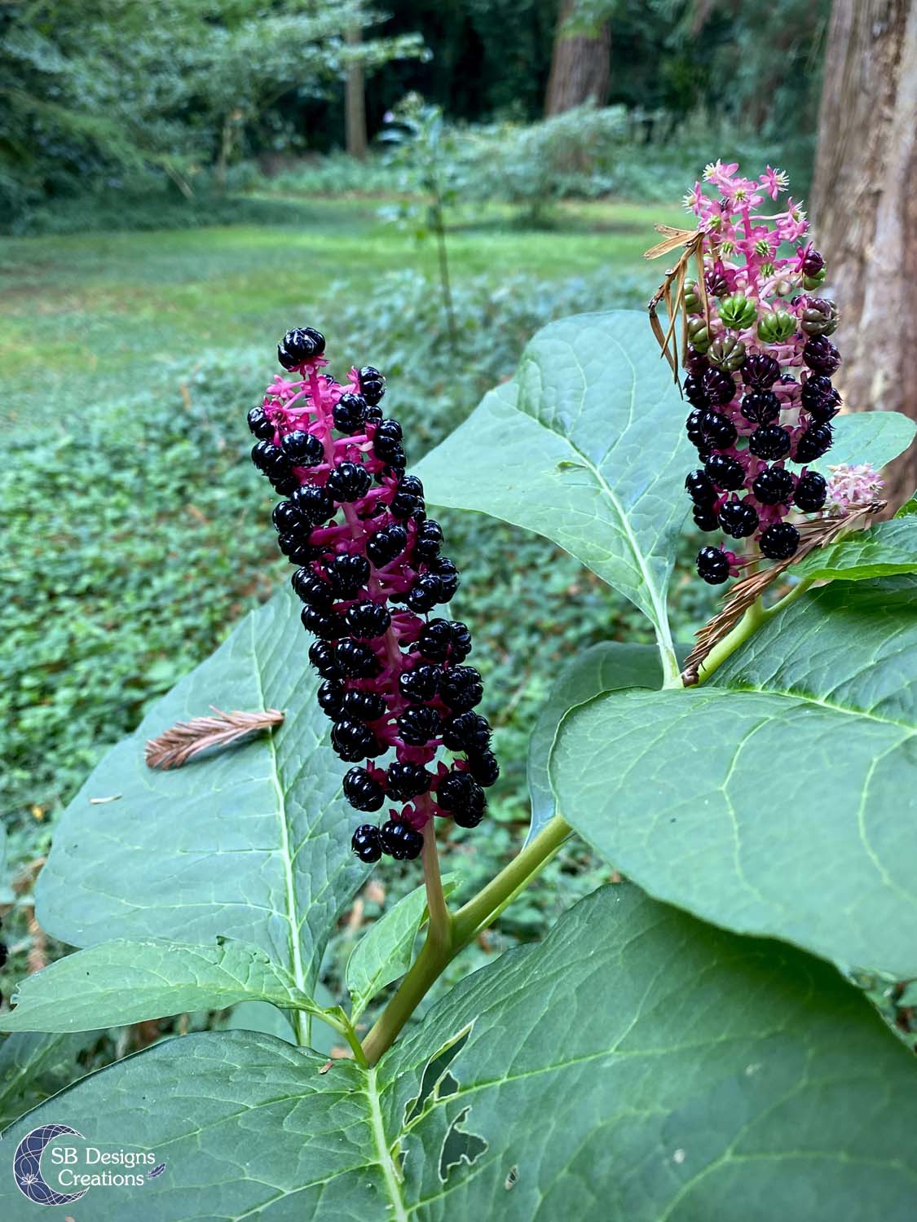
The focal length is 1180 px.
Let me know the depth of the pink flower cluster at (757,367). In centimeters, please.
Roughly 28.7 cm

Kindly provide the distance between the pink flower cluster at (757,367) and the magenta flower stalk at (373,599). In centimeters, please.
Roughly 10.9 cm

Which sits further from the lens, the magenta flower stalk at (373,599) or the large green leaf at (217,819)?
The large green leaf

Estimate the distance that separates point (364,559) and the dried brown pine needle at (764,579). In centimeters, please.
Roughly 10.1 cm

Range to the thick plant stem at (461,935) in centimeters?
Roughly 29.8 cm

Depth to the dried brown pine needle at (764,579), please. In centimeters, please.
Roughly 29.4 cm

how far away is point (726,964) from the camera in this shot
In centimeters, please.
Roughly 21.5 cm

